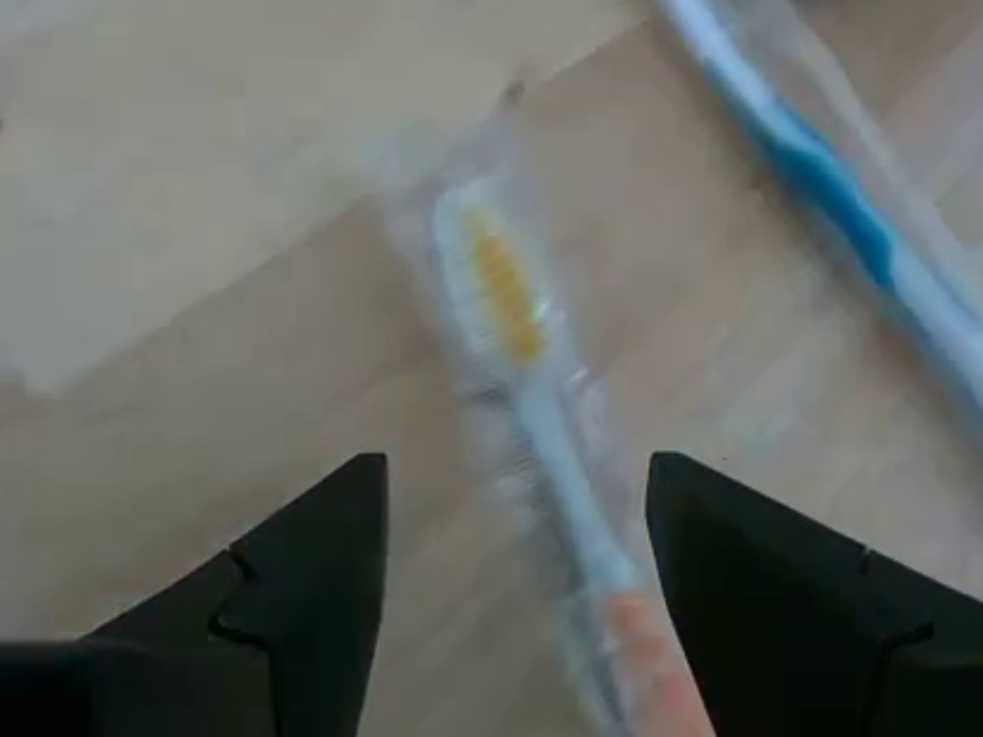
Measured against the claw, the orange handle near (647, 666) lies right.
